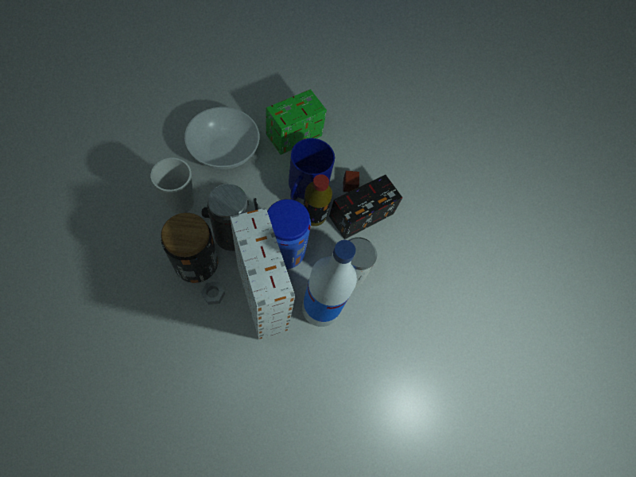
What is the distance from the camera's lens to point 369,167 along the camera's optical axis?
1.052 metres

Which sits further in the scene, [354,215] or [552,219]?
[552,219]

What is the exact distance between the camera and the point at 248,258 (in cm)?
68.3

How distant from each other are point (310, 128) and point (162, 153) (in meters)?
0.338

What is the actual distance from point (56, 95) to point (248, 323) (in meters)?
0.709

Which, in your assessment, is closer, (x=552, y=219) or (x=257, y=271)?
(x=257, y=271)

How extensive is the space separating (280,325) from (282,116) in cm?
45.0

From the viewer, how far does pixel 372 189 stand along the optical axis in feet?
3.073

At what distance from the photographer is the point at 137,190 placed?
0.963 m

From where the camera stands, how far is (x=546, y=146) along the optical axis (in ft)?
3.728

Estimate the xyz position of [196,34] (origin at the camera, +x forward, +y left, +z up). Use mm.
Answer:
(1167, 316, 531)

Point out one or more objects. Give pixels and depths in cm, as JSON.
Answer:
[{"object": "box", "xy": [295, 120], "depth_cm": 96.8}, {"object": "jar", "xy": [190, 247], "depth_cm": 76.6}, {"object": "bottle", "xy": [318, 199], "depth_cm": 87.7}, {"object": "cup", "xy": [174, 179], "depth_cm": 92.5}]

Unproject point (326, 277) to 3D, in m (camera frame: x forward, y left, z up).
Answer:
(0.689, -0.013, -0.059)

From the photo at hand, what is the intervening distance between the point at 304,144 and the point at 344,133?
6.74 inches

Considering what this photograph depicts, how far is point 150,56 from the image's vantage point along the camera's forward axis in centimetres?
112.0

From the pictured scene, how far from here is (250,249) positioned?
69.0 centimetres

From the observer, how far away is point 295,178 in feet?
3.094

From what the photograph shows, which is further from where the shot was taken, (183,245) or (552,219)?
(552,219)
